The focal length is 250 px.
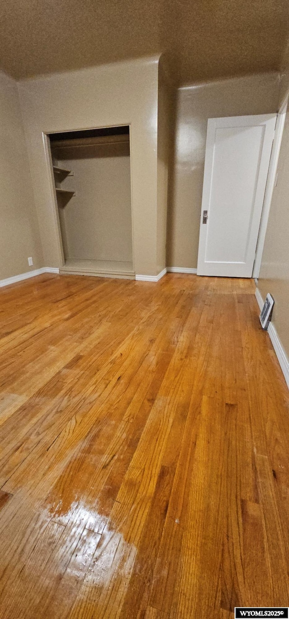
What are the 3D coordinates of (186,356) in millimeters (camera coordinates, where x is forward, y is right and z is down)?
(1781, 292, 330)

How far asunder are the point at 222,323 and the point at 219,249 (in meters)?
1.78

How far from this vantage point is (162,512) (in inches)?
33.6

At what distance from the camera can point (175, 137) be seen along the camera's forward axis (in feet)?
11.8

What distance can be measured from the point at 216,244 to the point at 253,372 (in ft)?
8.28

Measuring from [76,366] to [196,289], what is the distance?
2090mm

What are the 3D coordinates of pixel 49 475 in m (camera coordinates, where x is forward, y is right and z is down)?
(0.98, -0.36, 0.64)

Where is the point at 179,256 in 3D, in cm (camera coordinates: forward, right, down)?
(407, 56, -85)

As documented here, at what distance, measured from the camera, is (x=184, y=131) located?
3.54m

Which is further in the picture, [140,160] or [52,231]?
[52,231]

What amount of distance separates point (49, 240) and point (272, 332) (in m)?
3.45

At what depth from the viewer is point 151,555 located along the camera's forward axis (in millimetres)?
747

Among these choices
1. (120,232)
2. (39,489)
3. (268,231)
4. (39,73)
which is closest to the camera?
(39,489)

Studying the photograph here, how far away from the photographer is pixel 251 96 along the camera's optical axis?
10.5ft

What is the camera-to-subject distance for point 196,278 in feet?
12.6

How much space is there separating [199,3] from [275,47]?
3.36ft

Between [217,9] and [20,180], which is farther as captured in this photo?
[20,180]

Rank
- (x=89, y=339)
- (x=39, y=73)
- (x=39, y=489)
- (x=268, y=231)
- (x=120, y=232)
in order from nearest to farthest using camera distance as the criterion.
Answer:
(x=39, y=489) < (x=89, y=339) < (x=268, y=231) < (x=39, y=73) < (x=120, y=232)

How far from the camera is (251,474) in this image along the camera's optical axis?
98 centimetres

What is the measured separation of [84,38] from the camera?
2.54 metres

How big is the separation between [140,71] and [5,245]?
105 inches

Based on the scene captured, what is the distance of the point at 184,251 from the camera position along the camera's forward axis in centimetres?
402

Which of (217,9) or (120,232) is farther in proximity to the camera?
(120,232)
